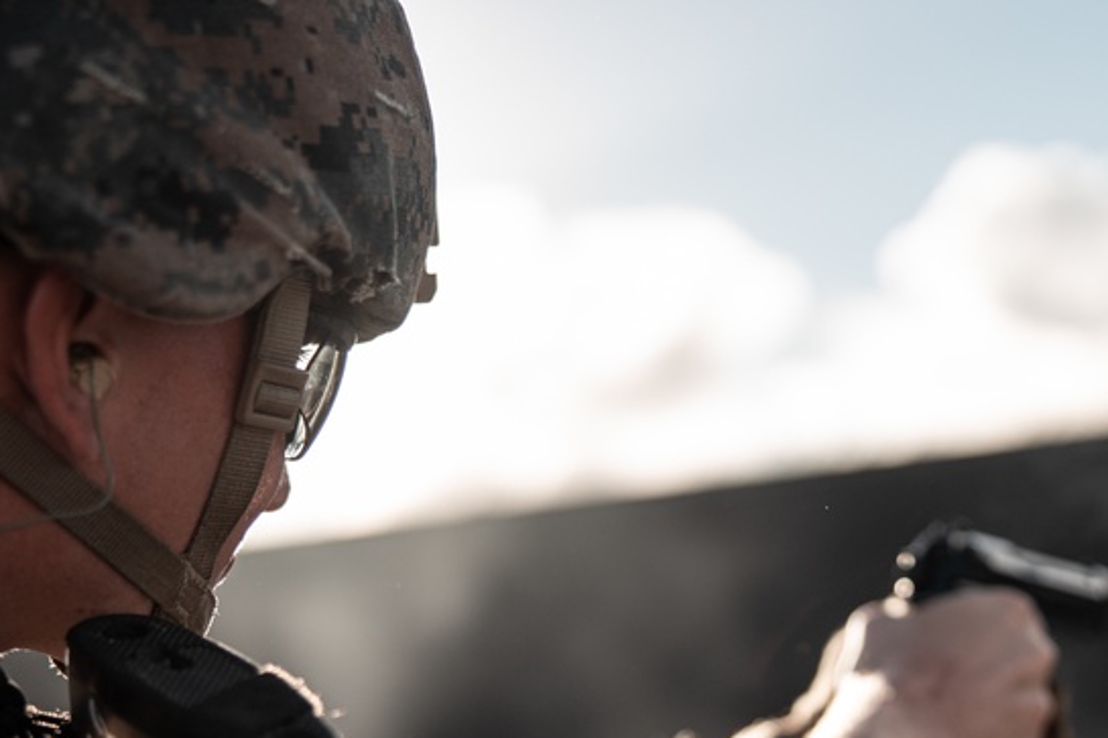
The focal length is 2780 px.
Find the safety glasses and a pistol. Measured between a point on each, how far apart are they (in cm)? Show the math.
Safety glasses: at (316, 395), depth ≈ 116.6 cm
Pistol: at (1005, 568), depth ≈ 147.5 cm
Difference in the image plane ≈ 31.6 cm
Depth difference = 147.5 − 116.6 = 30.9 cm
Straight-line distance = √(difference in the image plane² + depth difference²) = √(31.6² + 30.9²) = 44.2 cm
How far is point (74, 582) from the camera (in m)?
1.065
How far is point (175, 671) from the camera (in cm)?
99.6
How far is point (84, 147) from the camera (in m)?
1.008
